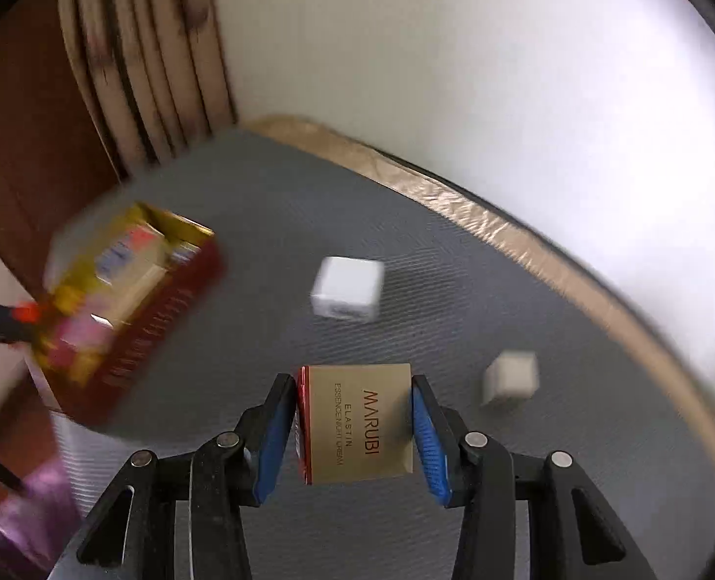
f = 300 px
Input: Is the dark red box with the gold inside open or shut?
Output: Open at the top
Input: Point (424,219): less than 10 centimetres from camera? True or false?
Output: False
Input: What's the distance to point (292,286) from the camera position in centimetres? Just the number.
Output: 29.1
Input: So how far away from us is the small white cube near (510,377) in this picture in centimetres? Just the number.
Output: 20.0
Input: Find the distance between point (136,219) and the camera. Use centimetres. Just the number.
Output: 31.3
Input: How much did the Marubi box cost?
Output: I can't tell what it cost from the photo.
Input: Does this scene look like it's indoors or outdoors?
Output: Indoors
